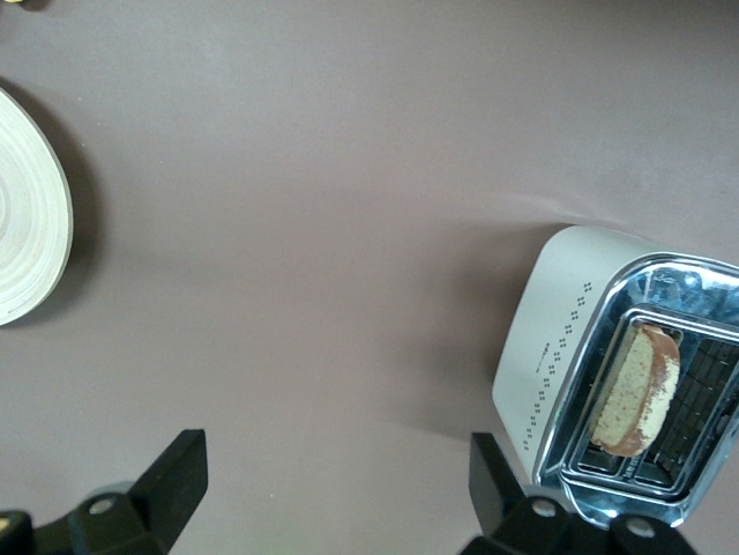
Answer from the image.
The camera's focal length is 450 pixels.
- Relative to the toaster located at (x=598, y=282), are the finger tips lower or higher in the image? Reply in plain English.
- In the image, the finger tips appear lower than the toaster located at (x=598, y=282).
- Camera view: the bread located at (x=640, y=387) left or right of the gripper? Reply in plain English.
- The lateral correction needed for the bread located at (x=640, y=387) is to the right.
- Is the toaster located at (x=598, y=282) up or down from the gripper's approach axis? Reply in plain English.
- In gripper coordinates, pointing straight at the toaster located at (x=598, y=282) requires the gripper to move up.
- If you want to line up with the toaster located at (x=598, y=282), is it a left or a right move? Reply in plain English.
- The lateral correction needed for the toaster located at (x=598, y=282) is to the right.
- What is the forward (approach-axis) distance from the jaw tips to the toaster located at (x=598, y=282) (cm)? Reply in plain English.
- The forward offset of the toaster located at (x=598, y=282) from the gripper's fingertips along the tool axis is 19.9 cm.
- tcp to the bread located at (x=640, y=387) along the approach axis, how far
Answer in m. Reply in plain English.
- Ignoring sideways offset, the bread located at (x=640, y=387) is ahead of the fingertips along the gripper's pointing direction by 0.156 m.
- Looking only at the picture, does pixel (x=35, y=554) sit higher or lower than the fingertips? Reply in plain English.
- In the picture, pixel (x=35, y=554) appears lower than the fingertips.
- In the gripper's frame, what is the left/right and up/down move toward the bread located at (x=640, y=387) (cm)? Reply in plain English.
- To line the gripper up with the bread located at (x=640, y=387) in its own frame, it should move 20.9 cm right and 3.8 cm down.
